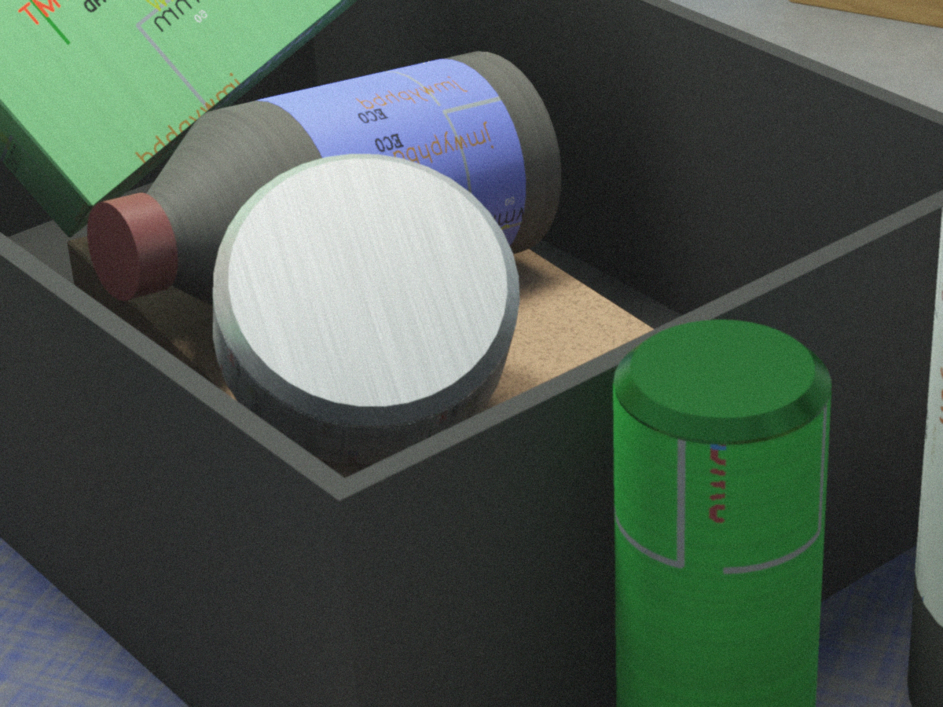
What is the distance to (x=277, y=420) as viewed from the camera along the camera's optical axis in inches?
24.70

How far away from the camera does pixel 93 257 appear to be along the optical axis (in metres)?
0.684

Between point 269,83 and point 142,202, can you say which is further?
point 269,83

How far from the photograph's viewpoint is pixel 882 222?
644 millimetres

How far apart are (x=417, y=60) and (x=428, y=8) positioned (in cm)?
2.7

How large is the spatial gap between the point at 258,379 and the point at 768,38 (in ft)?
8.650

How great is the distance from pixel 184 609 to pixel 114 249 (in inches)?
4.36

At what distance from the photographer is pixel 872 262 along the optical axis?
64.0 centimetres

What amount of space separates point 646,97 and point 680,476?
284mm

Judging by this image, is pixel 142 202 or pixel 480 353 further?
pixel 142 202

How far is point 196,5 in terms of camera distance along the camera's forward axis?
0.706 m

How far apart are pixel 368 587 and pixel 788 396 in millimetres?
112

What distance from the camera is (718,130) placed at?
0.779 metres

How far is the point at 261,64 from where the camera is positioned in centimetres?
71.0

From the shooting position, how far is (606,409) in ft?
1.937

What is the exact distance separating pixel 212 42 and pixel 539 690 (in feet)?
0.752

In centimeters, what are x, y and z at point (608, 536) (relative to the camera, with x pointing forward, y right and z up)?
(61.2, 3.7, -4.9)

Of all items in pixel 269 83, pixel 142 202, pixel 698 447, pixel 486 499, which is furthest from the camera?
pixel 269 83

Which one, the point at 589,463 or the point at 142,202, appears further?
the point at 142,202

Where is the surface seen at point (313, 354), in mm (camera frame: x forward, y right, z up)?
(617, -43, 0)

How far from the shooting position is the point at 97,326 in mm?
615

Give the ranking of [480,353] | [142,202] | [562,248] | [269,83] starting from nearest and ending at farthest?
1. [480,353]
2. [142,202]
3. [562,248]
4. [269,83]

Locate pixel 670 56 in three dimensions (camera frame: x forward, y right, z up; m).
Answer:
(0.784, 0.068, 0.102)
